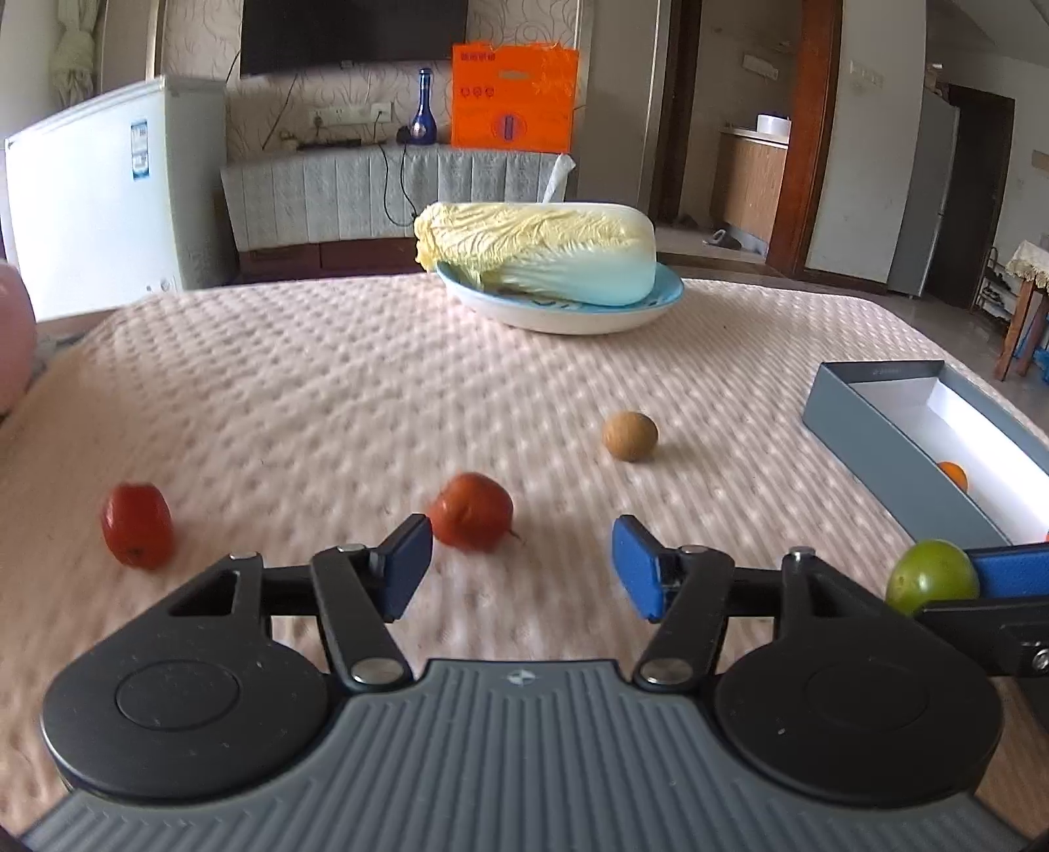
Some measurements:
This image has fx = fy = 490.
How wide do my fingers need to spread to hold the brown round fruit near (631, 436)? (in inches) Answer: It measures about 1 in.
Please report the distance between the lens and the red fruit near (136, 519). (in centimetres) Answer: It's about 14 cm away.
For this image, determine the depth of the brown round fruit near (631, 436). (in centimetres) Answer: The camera is 23 cm from the brown round fruit near (631, 436).
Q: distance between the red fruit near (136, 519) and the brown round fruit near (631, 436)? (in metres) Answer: approx 0.22 m
